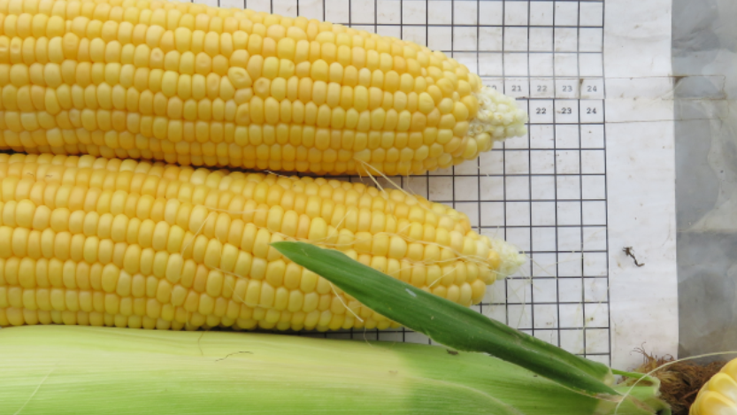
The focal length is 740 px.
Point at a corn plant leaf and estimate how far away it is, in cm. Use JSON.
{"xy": [448, 321], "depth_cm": 24.6}
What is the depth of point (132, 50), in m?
0.27
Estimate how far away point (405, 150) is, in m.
0.29
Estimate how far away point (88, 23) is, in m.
0.27
